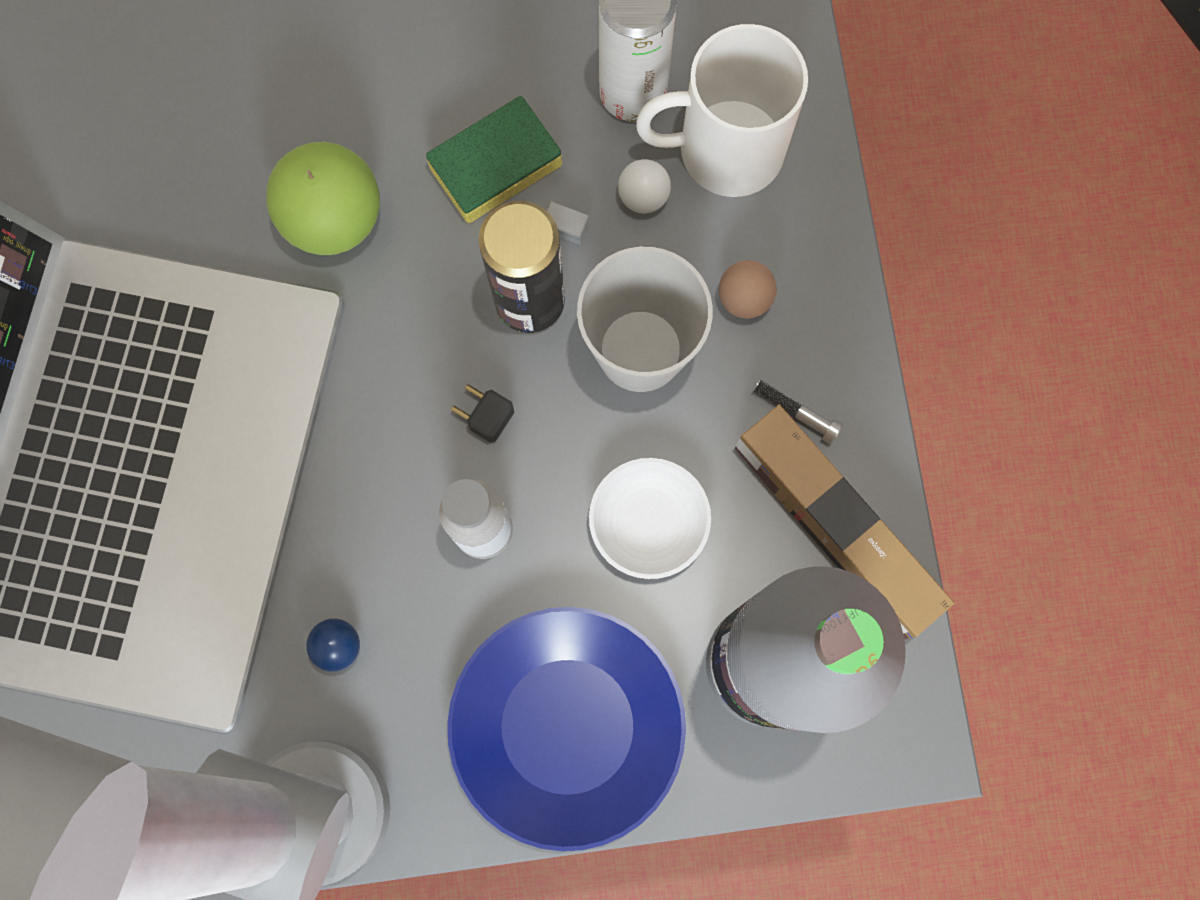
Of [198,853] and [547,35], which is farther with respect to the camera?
[547,35]

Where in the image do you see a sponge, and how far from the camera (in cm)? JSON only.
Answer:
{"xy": [494, 159], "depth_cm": 95.2}

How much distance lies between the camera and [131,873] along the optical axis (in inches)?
17.08

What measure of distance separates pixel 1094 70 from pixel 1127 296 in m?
0.326

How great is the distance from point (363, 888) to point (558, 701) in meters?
0.764

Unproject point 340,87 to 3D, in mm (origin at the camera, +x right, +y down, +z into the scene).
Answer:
(-204, -285, 992)

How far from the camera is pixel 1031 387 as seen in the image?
164.4cm

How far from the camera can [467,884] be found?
152.1cm

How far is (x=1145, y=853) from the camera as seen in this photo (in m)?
1.527

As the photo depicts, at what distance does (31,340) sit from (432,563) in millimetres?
343

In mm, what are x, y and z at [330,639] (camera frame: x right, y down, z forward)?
(-185, 130, 869)

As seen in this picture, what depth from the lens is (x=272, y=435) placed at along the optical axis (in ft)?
3.029

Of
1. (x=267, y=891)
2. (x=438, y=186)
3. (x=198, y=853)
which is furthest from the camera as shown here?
(x=438, y=186)

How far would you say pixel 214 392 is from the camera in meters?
0.930

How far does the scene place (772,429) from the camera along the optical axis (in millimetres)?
887

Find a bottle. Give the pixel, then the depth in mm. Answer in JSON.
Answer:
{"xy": [476, 518], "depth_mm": 798}

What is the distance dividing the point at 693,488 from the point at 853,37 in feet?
3.500

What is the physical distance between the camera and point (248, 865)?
1.959ft
